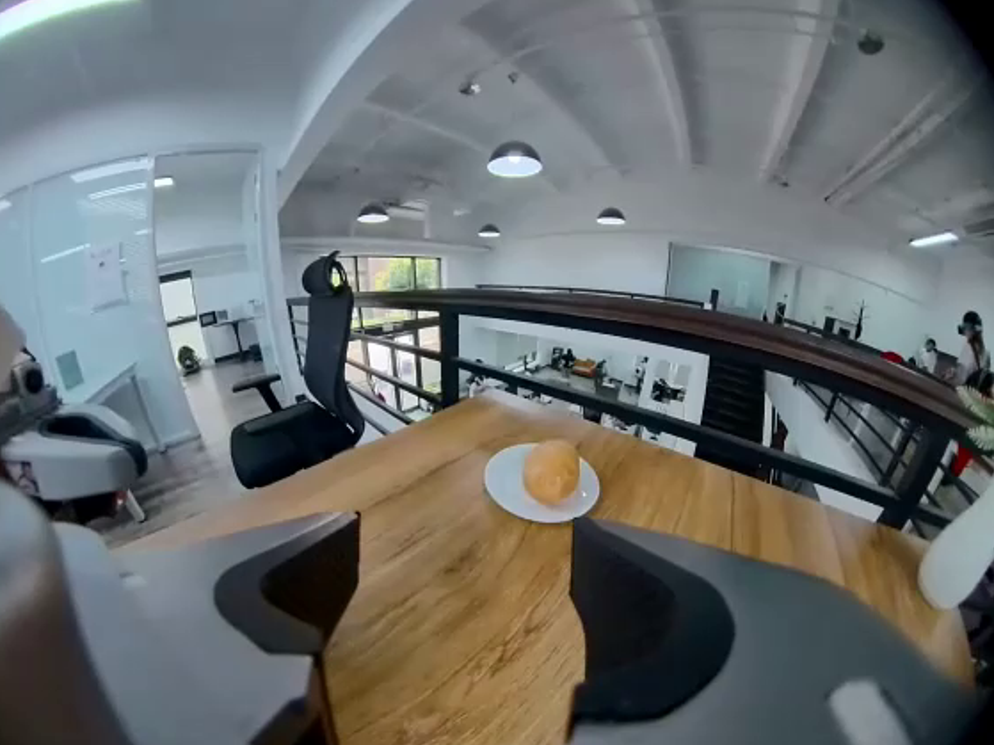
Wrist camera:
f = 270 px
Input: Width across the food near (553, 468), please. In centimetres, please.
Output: 6.7 cm
